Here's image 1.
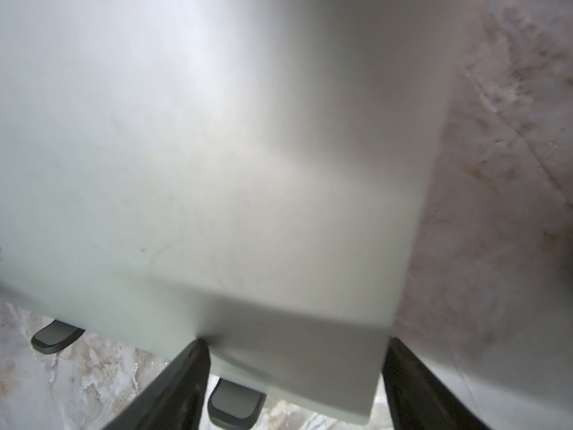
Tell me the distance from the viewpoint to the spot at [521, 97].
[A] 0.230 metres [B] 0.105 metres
[B] 0.105 metres
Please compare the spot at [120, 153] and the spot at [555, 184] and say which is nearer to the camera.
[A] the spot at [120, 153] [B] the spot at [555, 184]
[A] the spot at [120, 153]
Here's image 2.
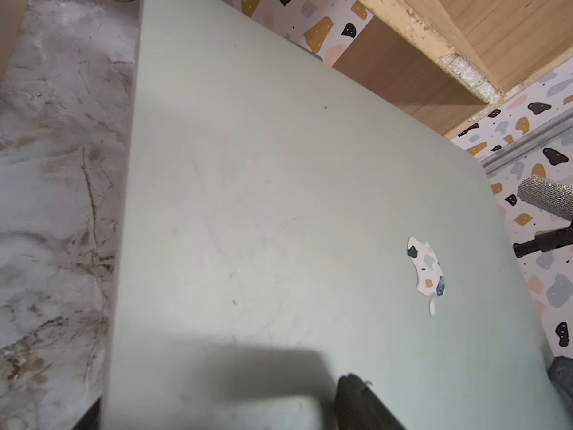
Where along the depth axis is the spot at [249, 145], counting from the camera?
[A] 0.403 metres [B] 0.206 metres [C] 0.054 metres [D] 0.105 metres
[D] 0.105 metres
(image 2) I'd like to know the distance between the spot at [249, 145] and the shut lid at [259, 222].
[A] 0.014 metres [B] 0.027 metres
[B] 0.027 metres
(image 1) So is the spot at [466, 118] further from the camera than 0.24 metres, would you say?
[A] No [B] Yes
[A] No
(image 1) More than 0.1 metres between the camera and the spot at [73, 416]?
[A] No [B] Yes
[B] Yes
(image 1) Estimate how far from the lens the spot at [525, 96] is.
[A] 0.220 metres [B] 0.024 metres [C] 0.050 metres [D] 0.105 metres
[D] 0.105 metres
